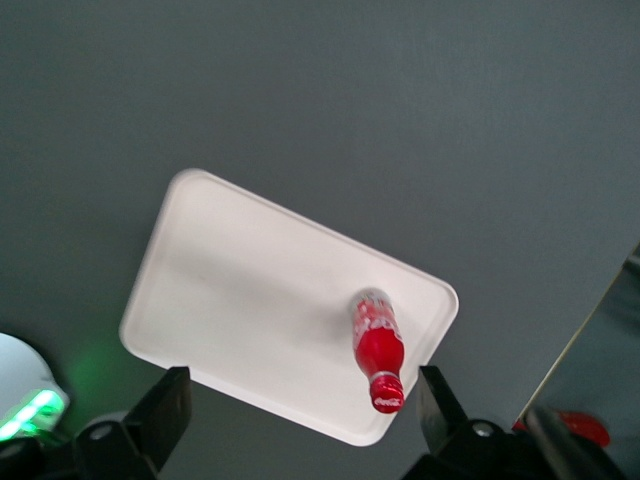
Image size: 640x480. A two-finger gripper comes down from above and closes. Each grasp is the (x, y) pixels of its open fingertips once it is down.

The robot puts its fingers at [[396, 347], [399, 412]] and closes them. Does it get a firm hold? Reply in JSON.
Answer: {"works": true}

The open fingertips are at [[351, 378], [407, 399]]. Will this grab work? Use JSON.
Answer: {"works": true}

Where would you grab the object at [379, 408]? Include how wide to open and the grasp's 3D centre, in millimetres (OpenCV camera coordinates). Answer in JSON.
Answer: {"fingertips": [[354, 378], [408, 365]], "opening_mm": 51, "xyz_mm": [52, 119, 349]}

